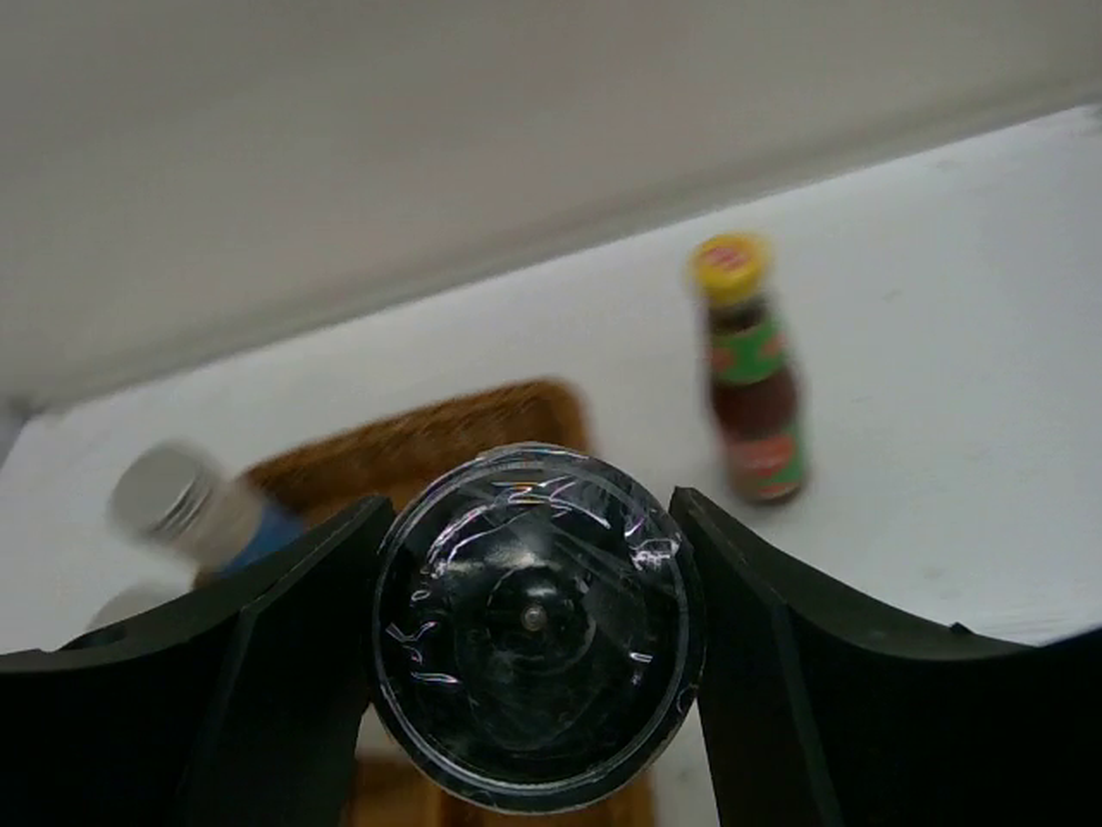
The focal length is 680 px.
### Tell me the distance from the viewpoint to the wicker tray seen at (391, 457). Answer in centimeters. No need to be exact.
About 48 cm from the camera.

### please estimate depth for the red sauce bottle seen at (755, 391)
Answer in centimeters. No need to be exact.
About 34 cm.

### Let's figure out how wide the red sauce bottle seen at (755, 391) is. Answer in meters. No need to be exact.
About 0.04 m.

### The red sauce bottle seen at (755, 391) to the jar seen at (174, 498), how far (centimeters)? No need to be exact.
About 32 cm.

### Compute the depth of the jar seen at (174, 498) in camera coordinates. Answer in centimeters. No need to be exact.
Roughly 38 cm.

